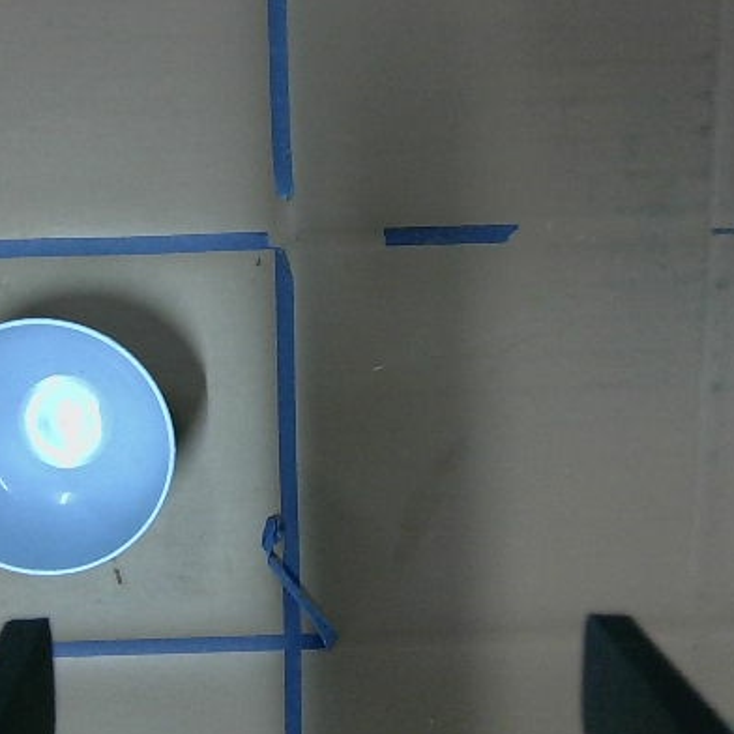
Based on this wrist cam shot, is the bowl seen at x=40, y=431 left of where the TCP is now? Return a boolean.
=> true
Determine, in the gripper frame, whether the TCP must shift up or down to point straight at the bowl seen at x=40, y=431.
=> down
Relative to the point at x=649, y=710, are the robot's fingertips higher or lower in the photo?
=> higher
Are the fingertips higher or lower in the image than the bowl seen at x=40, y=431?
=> lower
